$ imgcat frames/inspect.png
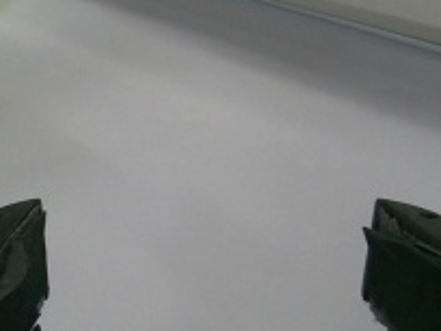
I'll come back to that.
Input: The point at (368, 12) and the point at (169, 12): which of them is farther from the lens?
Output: The point at (169, 12)
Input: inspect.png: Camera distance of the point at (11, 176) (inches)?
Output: Approximately 10.6 inches
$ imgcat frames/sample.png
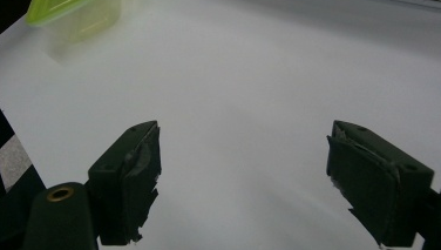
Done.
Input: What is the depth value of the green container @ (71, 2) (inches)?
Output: Approximately 11.4 inches
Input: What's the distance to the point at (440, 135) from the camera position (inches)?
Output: Approximately 5.9 inches
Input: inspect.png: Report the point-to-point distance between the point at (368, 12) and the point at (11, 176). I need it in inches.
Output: Approximately 8.7 inches
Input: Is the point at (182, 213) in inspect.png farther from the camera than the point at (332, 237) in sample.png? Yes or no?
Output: Yes
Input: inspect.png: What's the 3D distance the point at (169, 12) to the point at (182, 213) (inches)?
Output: Approximately 6.4 inches
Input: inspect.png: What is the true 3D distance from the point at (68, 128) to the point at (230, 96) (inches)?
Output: Approximately 4.0 inches
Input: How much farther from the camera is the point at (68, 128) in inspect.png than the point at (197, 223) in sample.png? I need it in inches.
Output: 4.3 inches
